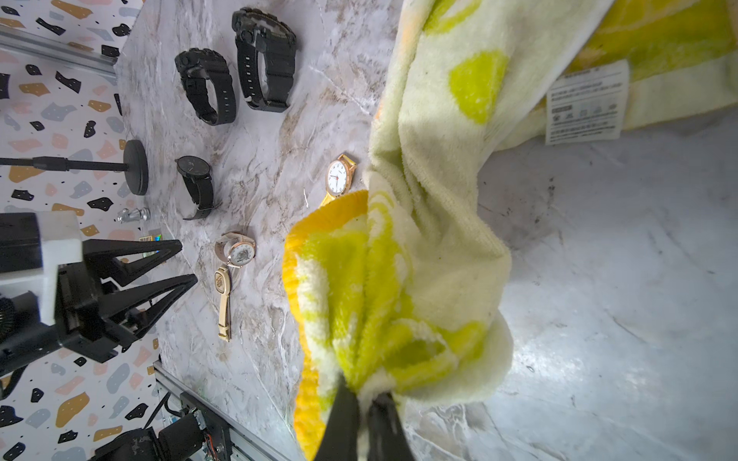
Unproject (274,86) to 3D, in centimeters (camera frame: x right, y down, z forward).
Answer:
(-8.3, -12.5, 24.3)

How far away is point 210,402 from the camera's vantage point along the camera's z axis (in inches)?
19.06

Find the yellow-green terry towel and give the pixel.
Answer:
[419, 239]

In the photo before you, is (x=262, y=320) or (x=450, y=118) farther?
(x=262, y=320)

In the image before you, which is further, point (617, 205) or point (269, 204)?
point (269, 204)

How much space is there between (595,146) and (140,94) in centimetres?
74.2

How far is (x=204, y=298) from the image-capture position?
1.475ft

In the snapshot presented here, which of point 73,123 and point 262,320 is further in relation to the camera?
point 73,123

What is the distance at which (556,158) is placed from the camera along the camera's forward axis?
5.64 inches

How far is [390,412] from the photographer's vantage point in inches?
2.75

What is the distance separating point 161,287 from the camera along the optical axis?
0.261 m

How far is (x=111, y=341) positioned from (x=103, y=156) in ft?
2.100

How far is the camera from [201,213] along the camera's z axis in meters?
0.395

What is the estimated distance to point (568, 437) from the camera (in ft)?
0.502

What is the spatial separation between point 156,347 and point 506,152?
0.916 metres

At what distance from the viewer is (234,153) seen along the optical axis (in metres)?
0.343

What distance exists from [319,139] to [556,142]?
7.31 inches

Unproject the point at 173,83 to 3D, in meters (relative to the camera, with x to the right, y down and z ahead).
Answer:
(-0.320, -0.228, 0.435)
